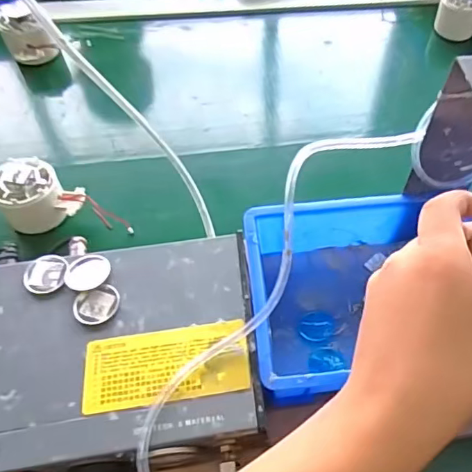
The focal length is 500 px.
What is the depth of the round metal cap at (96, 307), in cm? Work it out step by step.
Opposite edges: (72, 304), (119, 304)
Real size ~ 3.3 cm
Size in pixels = 119 - 72 = 47 px
Depth = focal length * real size / size in pixels = 500 * 3.3 / 47 = 35.1 cm
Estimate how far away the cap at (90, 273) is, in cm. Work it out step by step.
Opposite edges: (65, 272), (110, 272)
Real size ~ 3.4 cm
Size in pixels = 110 - 65 = 45 px
Depth = focal length * real size / size in pixels = 500 * 3.4 / 45 = 37.8 cm
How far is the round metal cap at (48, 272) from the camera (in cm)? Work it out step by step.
Opposite edges: (23, 276), (64, 276)
Real size ~ 3.1 cm
Size in pixels = 64 - 23 = 41 px
Depth = focal length * real size / size in pixels = 500 * 3.1 / 41 = 37.8 cm
